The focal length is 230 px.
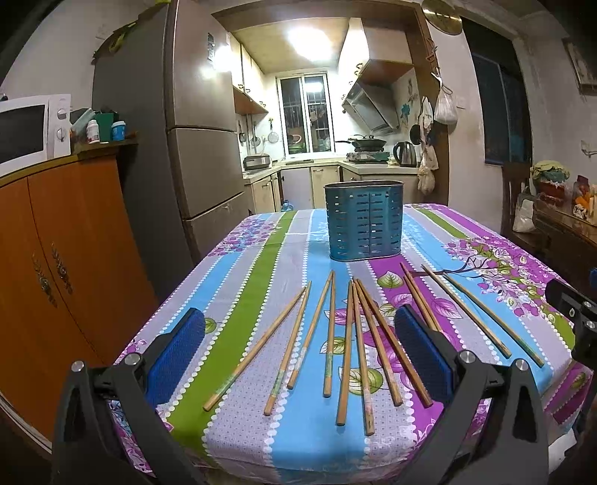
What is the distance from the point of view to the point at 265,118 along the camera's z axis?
3.113 metres

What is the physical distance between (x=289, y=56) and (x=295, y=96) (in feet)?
2.666

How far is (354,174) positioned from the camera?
73.00 inches

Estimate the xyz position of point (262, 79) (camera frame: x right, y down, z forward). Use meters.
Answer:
(-0.532, -2.388, 2.605)

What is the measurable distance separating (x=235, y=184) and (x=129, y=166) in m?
0.570

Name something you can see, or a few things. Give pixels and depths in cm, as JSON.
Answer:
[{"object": "bench", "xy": [261, 239], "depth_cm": 60.0}]

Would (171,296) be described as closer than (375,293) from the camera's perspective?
No

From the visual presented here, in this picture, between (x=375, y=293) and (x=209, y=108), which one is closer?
(x=375, y=293)

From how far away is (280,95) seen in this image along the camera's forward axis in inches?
119.03

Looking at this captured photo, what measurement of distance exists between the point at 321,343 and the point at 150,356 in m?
0.215

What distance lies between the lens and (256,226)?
724 millimetres

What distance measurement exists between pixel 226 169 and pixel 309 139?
272.8 cm

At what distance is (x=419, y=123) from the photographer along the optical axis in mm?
1285

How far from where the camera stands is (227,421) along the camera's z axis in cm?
15.9

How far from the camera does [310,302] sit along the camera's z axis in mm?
329

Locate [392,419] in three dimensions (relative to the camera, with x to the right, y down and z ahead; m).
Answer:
(0.080, 0.150, 0.145)

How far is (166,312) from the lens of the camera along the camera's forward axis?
327 mm

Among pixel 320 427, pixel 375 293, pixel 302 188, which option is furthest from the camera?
pixel 302 188
